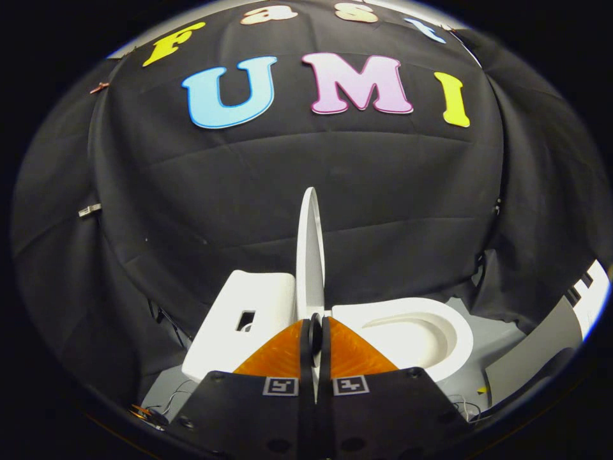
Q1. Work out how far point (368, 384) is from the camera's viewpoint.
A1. Depth: 0.057 m.

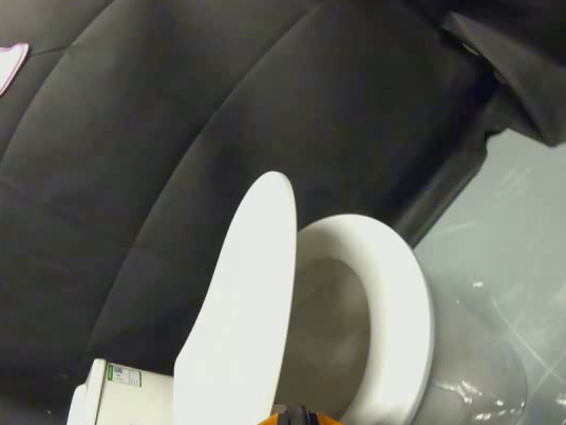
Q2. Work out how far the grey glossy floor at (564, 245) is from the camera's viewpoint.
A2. Depth: 0.530 m.

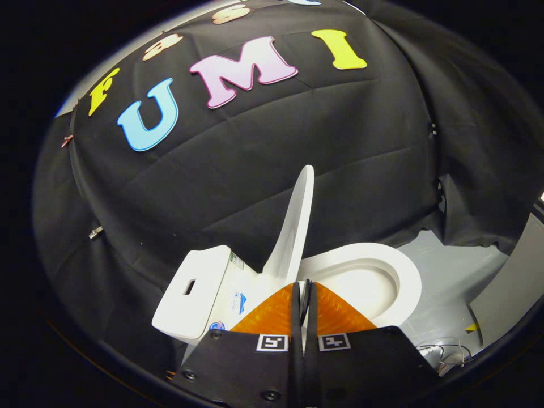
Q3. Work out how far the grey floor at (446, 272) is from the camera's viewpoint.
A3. Depth: 0.577 m.

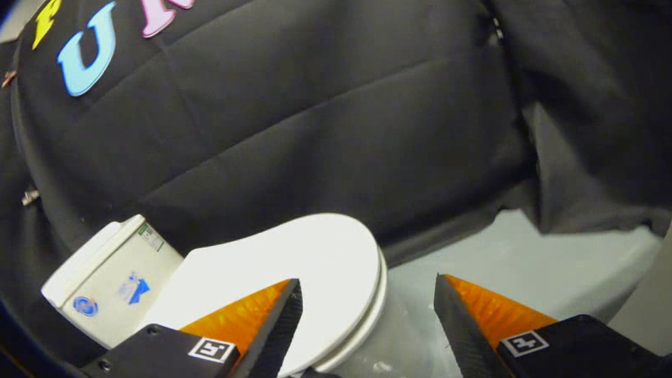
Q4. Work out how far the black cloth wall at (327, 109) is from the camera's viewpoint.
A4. Depth: 0.683 m.

